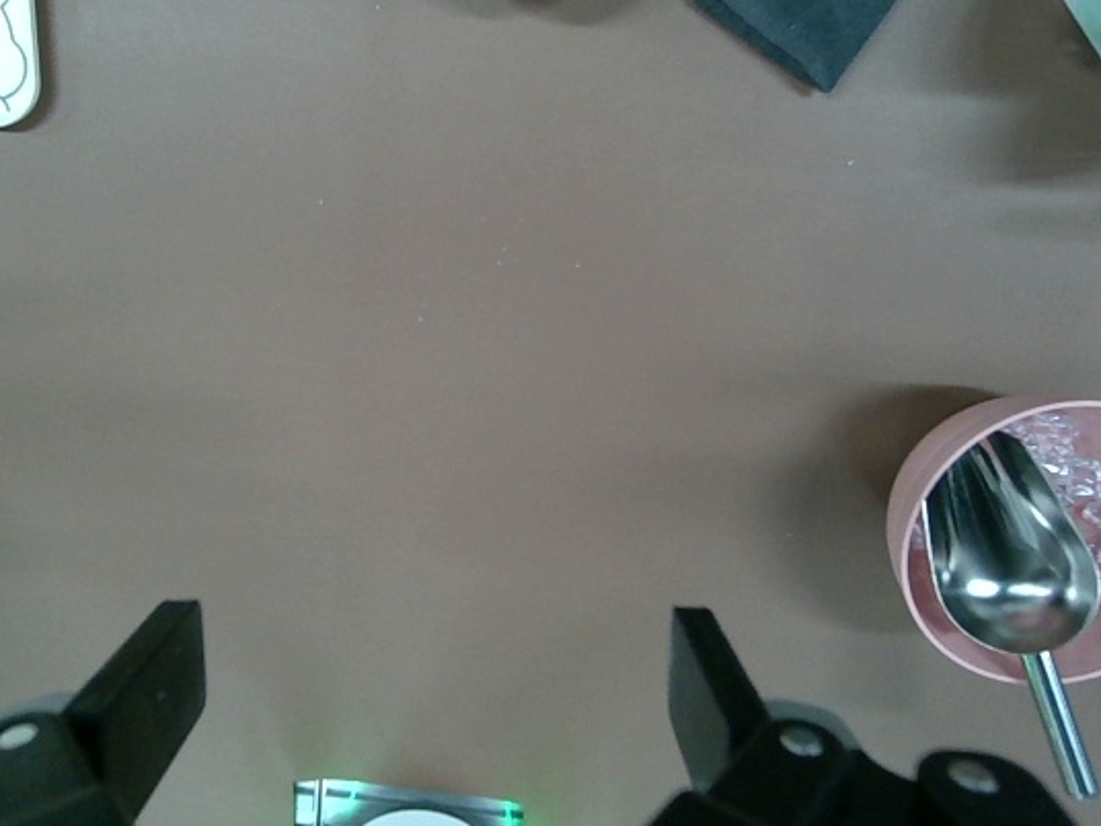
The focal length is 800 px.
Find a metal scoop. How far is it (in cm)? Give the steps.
Pixel: (1017, 578)
Edge pixels: (992, 646), (1100, 579)
Apparent size = sqrt((1100 - 992)^2 + (646 - 579)^2) = 127 px
Actual size ≈ 7.9 cm
Distance = focal length * actual size / apparent size = 800 * 7.9 / 127 = 49.8 cm
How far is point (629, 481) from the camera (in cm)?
59.4
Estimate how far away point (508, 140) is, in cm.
53.9
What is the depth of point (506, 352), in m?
0.574
